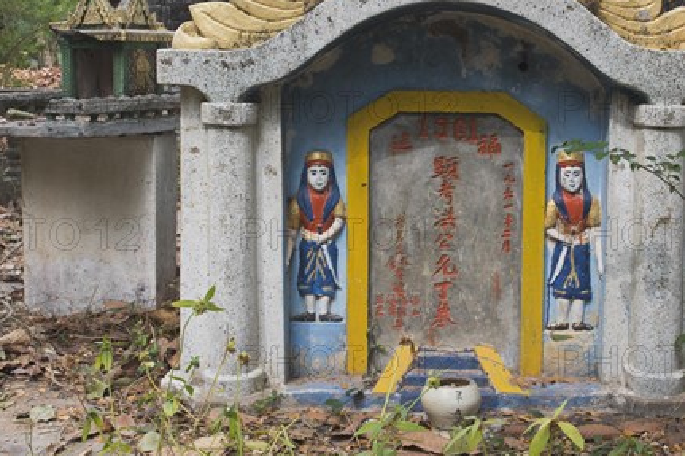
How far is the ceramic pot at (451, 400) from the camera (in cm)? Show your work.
Edges: (420, 402), (481, 402)
Real size: about 25.9 cm
Size in the image = 481 - 420 = 61 px
Focal length: about 970 px
Depth = focal length * real size / size in the image = 970 * 25.9 / 61 = 411.9 cm
